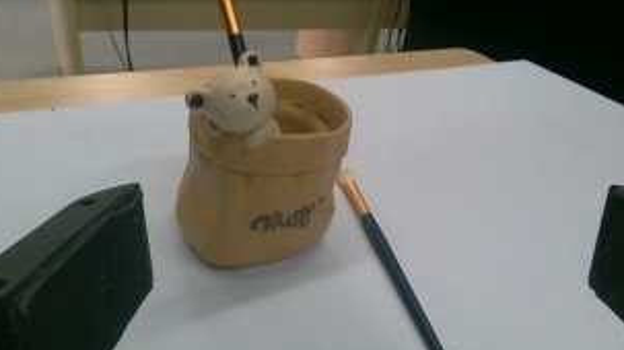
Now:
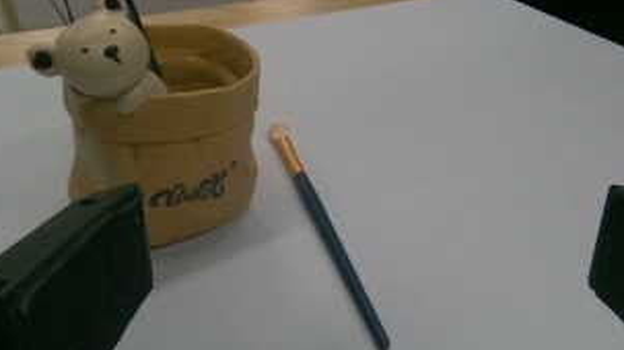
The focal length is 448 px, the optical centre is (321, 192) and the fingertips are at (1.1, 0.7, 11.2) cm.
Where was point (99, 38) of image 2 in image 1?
[244, 86]
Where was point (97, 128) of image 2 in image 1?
[222, 159]
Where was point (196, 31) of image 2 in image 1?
[295, 85]
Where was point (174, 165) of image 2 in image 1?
[276, 195]
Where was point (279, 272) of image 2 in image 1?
[350, 299]
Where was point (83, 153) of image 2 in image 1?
[202, 179]
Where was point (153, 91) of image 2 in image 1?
[272, 132]
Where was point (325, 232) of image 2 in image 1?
[390, 266]
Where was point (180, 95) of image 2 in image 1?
[291, 137]
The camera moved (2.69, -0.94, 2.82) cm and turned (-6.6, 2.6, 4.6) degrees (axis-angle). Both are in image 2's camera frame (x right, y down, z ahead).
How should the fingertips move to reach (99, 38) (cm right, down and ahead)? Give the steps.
Same point in image 1: (244, 86)
Lens distortion: small
With the camera's turn undone = (244, 86) rotated by (6.6, -2.6, -4.6) degrees = (209, 36)
Shift in x = 209 − 99 = 110 px
Pixels from centre = 209 − 321 = -112 px
Depth = (focal length × move right − pixels from centre × move ahead) ÷ shift = (448 × 2.69 − (-112) × 2.82) ÷ 110 = (1205.12 − (-315.84)) ÷ 110 = 1520.96 ÷ 110 = 13.8 cm
Right of the camera = (x − centre x) × depth ÷ focal length = (99 − 321) × 13.8 ÷ 448 = -6.8 cm
Down from the camera = (y − centre y) × depth ÷ focal length = (38 − 192) × 13.8 ÷ 448 = -4.7 cm
From the fingertips = (right, down, depth) − fingertips = (-6.8, -4.7, 13.8) − (1.1, 0.7, 11.2) = (-7.9, -5.4, 2.6) cm
Between the fingers? no
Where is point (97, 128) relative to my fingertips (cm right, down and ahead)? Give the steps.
Same point in image 1: (222, 159)
Lens distortion: small
With the camera's turn undone = (222, 159) rotated by (6.6, -2.6, -4.6) degrees = (194, 115)
Shift in x = 194 − 97 = 97 px
Pixels from centre = 194 − 321 = -127 px
Depth = (focal length × move right − pixels from centre × move ahead) ÷ shift = (448 × 2.69 − (-127) × 2.82) ÷ 97 = (1205.12 − (-358.14)) ÷ 97 = 1563.26 ÷ 97 = 16.1 cm
Right of the camera = (x − centre x) × depth ÷ focal length = (97 − 321) × 16.1 ÷ 448 = -8.1 cm
Down from the camera = (y − centre y) × depth ÷ focal length = (128 − 192) × 16.1 ÷ 448 = -2.3 cm
From the fingertips = (right, down, depth) − fingertips = (-8.1, -2.3, 16.1) − (1.1, 0.7, 11.2) = (-9.2, -3.0, 4.9) cm
Between the fingers? no
